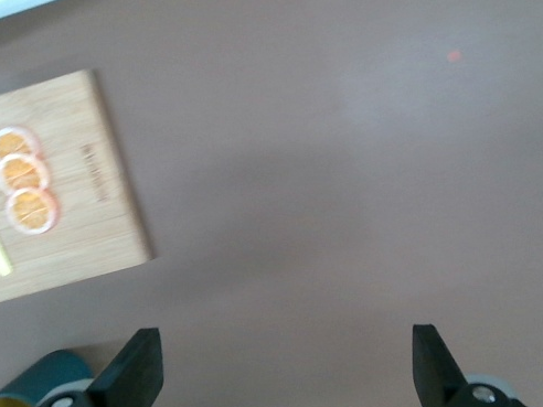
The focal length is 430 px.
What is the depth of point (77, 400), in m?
0.105
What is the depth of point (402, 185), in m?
0.513
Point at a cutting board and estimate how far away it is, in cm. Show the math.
Location: (96, 237)
Edges: (4, 93), (56, 285)
Apparent span = √((56 - 4)² + (285 - 93)²) = 199 px
Actual span ≈ 23.8 cm
Depth = focal length × actual span / apparent span = 430 × 23.8 / 199 = 51.4 cm
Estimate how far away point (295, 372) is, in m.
0.548
